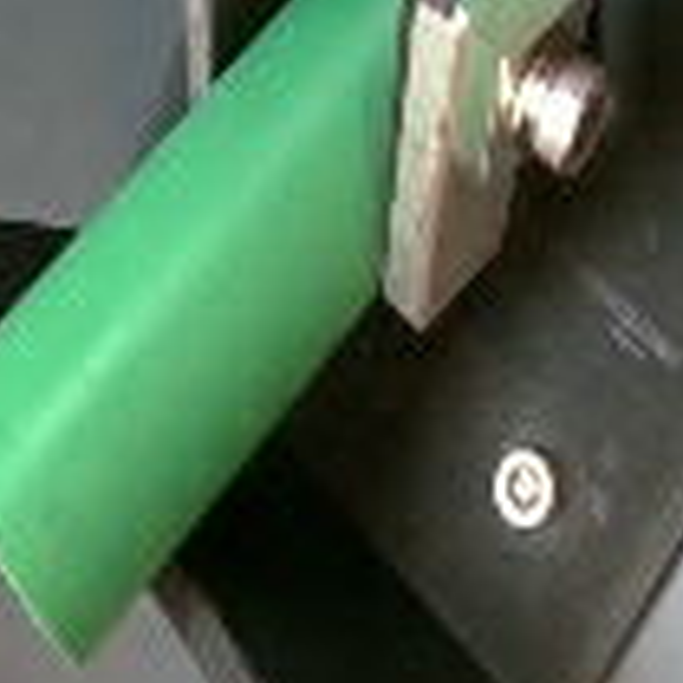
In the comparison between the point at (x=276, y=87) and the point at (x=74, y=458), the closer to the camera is the point at (x=74, y=458).
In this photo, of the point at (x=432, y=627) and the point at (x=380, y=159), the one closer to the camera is the point at (x=380, y=159).
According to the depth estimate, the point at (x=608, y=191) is 16.5 cm from the camera.
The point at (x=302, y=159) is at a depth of 13.8 cm.
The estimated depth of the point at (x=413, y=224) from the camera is 13.9 cm.
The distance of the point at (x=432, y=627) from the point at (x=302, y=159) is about 6.9 cm.
